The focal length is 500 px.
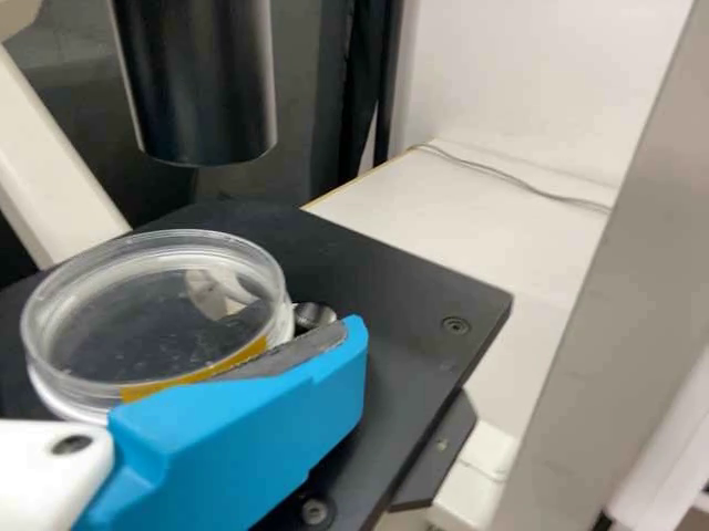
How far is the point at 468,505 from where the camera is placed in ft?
0.525

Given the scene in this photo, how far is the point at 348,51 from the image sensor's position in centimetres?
86.9

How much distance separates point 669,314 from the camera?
0.306 feet

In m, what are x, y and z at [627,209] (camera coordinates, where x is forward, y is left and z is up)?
(0.090, -0.049, 0.010)

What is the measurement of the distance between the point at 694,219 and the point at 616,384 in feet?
0.129

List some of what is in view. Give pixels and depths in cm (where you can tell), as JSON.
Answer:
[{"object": "petri dish", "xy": [155, 314]}, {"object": "black cylinder", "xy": [201, 89], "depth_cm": 14.1}]

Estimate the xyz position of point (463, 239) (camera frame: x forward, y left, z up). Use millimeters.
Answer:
(681, -149, 35)

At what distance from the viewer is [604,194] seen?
0.773m

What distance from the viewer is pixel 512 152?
866 mm

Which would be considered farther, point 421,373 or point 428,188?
point 428,188

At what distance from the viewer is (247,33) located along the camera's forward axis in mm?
140

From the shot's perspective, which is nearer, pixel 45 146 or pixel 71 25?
pixel 45 146

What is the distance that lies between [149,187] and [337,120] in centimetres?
37.9

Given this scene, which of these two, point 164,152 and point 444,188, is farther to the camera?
point 444,188

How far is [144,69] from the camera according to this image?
138 mm

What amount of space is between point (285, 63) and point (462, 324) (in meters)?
0.673

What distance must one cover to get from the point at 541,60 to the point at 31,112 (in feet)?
2.402

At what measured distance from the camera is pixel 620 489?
0.159 metres
